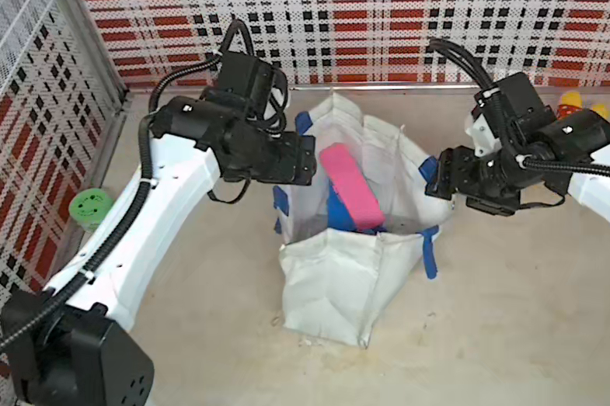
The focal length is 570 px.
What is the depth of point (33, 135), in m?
0.98
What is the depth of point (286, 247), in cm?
72.6
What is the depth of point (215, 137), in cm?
54.8
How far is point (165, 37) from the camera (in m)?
1.18
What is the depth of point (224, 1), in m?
1.11
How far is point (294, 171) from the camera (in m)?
0.72
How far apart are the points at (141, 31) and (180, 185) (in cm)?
75.5
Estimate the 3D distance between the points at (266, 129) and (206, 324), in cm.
38.6
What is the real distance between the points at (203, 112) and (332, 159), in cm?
43.2
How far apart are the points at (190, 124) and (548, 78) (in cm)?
92.4
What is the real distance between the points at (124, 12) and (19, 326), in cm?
83.9
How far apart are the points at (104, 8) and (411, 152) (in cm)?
68.8
